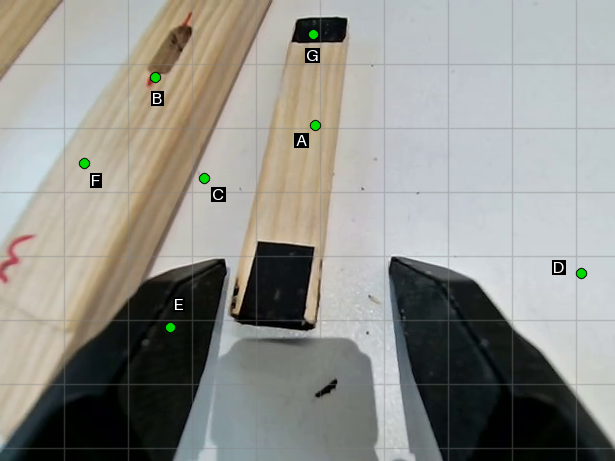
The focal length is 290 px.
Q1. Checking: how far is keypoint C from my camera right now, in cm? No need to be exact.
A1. 12 cm

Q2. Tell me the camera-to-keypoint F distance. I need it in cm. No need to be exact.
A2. 11 cm

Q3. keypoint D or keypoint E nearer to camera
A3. Keypoint E

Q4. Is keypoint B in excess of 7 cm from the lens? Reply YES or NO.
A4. YES

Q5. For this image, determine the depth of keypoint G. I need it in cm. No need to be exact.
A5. 13 cm

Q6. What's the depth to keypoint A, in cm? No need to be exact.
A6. 11 cm

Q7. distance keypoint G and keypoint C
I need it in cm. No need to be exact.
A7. 8 cm

